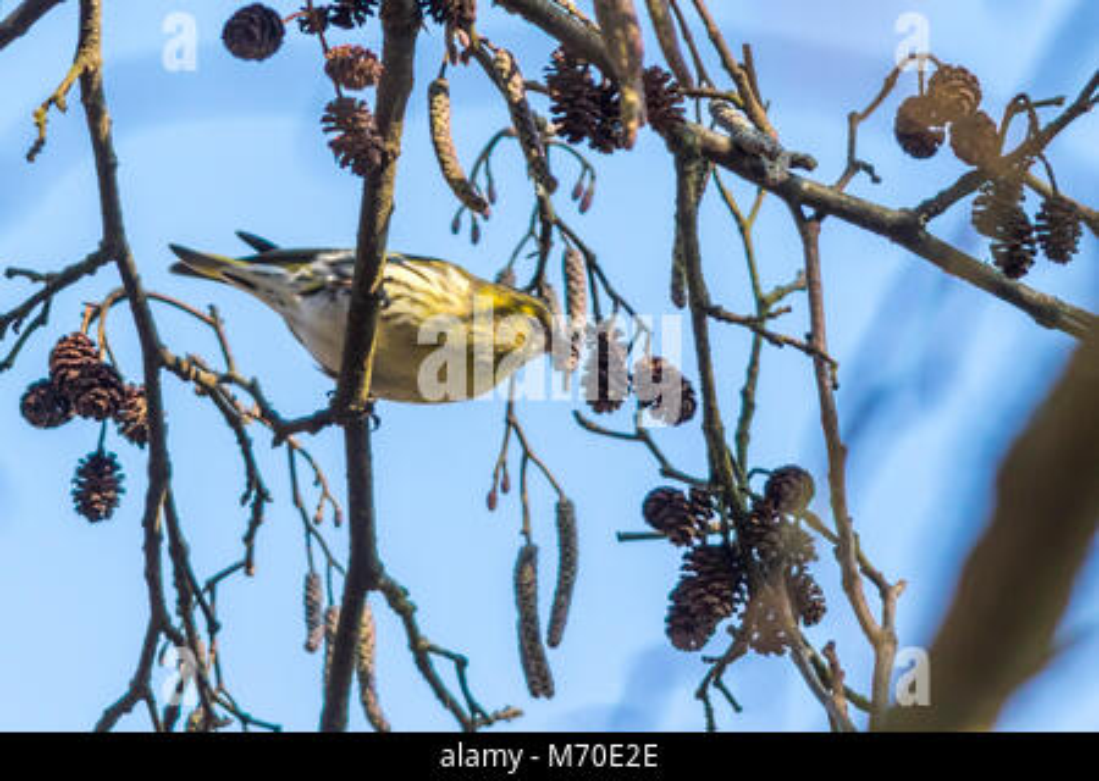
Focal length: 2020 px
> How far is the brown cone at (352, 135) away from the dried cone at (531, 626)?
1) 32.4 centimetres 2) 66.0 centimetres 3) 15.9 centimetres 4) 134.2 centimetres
3)
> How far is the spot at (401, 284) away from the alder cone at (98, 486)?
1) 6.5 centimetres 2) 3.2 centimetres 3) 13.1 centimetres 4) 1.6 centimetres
3)
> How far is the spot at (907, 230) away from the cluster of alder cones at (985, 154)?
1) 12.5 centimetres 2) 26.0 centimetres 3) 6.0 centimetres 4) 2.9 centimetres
4)
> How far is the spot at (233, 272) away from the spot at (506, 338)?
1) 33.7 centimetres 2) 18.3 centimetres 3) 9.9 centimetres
3)
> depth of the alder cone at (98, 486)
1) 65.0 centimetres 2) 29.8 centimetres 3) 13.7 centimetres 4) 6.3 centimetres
1)
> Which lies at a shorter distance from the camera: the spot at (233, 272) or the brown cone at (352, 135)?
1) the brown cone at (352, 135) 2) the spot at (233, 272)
1)
